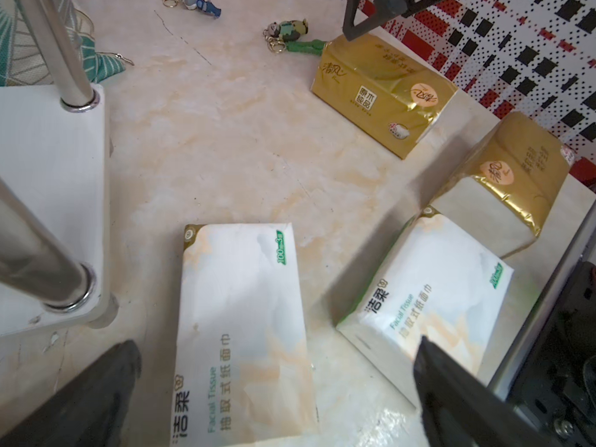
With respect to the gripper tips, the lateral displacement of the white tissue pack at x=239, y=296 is 1in left.
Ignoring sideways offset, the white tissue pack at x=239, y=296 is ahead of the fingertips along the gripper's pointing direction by 3in.
